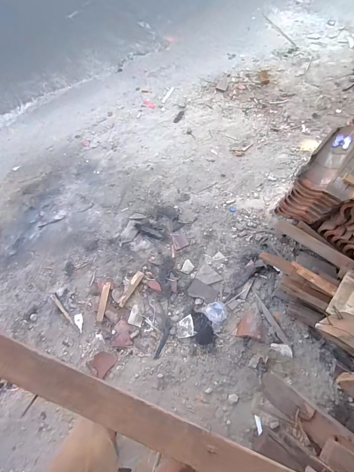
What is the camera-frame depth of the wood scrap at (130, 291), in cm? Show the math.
Edges: (142, 272), (119, 306)
Physical size across the view ≈ 20.3 cm
Size in pixels = √((142 - 119)² + (306 - 272)²) = 41 px
Focal length ≈ 300 px
Distance = focal length × physical size / size in pixels = 300 × 20.3 / 41 = 148.5 cm
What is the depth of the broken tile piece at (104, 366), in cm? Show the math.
Edges: (114, 354), (96, 377)
Physical size across the view ≈ 12.9 cm
Size in pixels = √((114 - 96)² + (377 - 354)²) = 29 px
Distance = focal length × physical size / size in pixels = 300 × 12.9 / 29 = 133.4 cm
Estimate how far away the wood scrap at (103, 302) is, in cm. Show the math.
Edges: (107, 282), (98, 322)
Physical size across the view ≈ 19.8 cm
Size in pixels = √((107 - 98)² + (322 - 282)²) = 41 px
Distance = focal length × physical size / size in pixels = 300 × 19.8 / 41 = 144.9 cm
